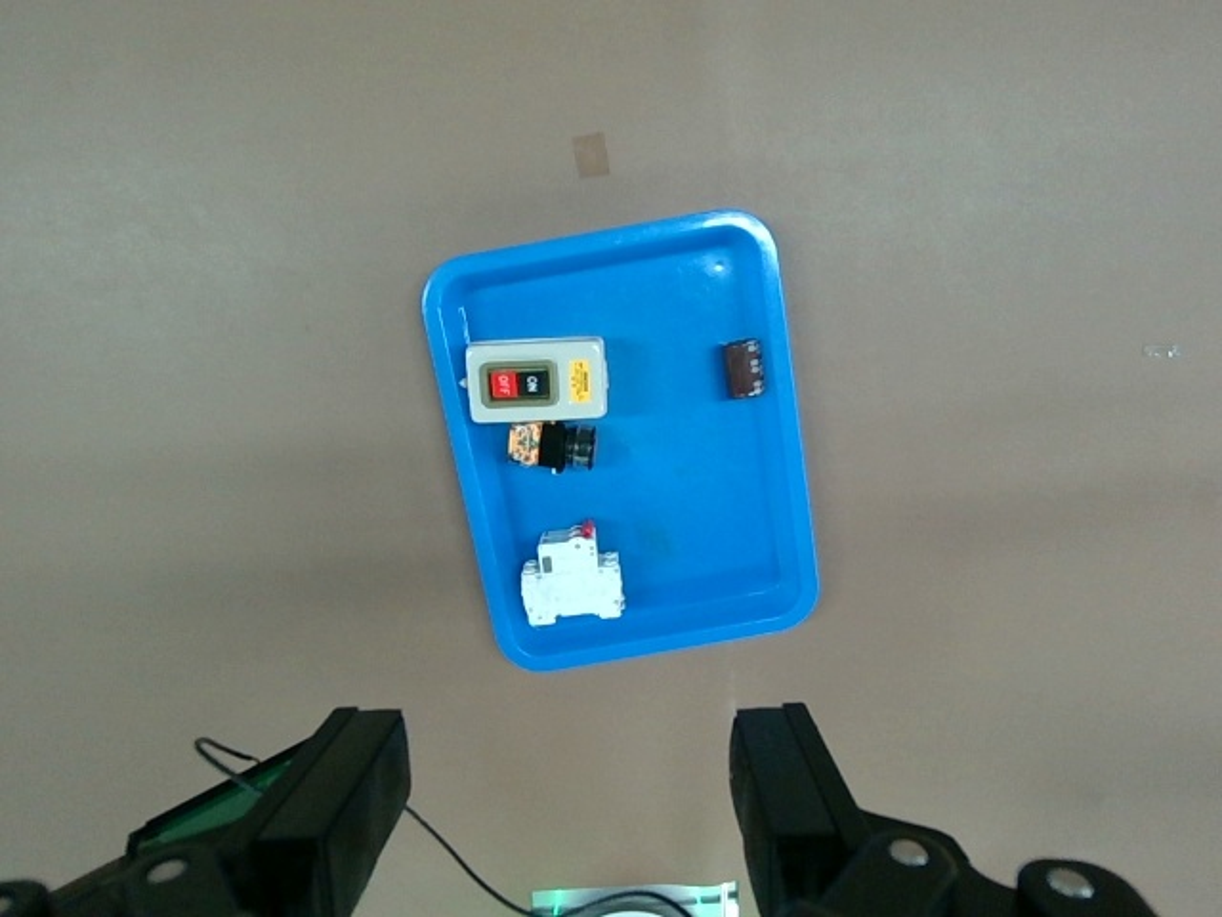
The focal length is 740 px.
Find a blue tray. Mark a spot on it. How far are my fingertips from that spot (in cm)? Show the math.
Where the fingertips would meet: pixel (570, 746), depth ≈ 16.4 cm
Blue tray: pixel (694, 491), depth ≈ 60.0 cm
Ahead = object depth - fingertip depth = 60.0 - 16.4 = 43.6 cm
Right of the fingertips ≈ 7.3 cm
Down from the fingertips ≈ -4.2 cm
Distance = sqrt(ahead^2 + right^2 + down^2) = sqrt(43.6^2 + 7.3^2 + (-4.2)^2) = 44.4 cm
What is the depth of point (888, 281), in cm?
56.7
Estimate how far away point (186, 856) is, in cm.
10.4
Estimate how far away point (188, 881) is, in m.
0.100
